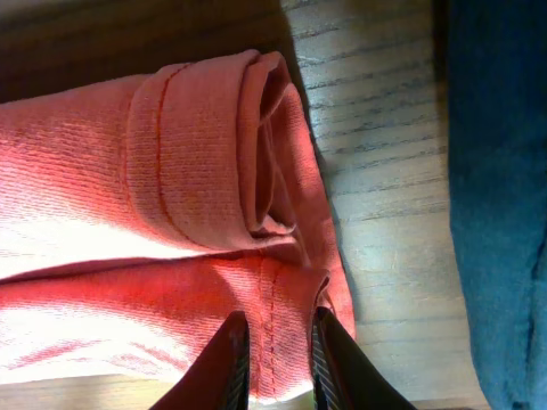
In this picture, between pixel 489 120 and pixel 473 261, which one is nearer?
pixel 489 120

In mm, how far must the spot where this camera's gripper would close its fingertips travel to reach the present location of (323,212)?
36

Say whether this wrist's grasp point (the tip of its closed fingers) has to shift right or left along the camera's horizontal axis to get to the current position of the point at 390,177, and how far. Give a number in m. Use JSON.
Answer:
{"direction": "right", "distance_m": 0.031}

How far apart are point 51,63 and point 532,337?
142 millimetres

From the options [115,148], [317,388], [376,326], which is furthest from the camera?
[376,326]

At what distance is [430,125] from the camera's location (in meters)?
0.09

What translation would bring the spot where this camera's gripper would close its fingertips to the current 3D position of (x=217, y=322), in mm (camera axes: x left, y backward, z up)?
(16, -6, 2)

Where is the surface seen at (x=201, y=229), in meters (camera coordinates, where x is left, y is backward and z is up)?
(0.012, -0.061, -0.004)

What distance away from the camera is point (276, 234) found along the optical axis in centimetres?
7.3

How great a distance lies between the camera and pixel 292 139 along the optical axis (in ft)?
0.28

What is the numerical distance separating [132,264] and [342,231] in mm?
66

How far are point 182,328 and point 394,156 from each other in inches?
2.94

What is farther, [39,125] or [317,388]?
[317,388]

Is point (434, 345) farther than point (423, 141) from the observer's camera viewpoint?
Yes

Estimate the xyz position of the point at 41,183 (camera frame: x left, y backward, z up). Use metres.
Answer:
(0.040, -0.065, 0.004)

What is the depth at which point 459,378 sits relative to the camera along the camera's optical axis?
207mm

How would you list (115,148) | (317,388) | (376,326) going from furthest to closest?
(376,326) → (317,388) → (115,148)

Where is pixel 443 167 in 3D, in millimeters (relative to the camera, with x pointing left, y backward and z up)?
(-46, -99, 10)

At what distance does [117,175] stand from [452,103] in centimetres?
6.0

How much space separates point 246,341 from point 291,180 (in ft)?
0.13

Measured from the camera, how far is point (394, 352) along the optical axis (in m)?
0.18

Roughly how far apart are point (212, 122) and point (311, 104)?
3.7 cm

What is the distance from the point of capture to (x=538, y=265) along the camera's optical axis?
0.08m

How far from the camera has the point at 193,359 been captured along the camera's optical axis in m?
0.11

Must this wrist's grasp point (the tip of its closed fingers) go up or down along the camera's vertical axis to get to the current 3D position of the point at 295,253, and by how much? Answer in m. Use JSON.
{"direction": "up", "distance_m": 0.021}

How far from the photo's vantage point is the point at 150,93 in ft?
0.19

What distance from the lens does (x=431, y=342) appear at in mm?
174
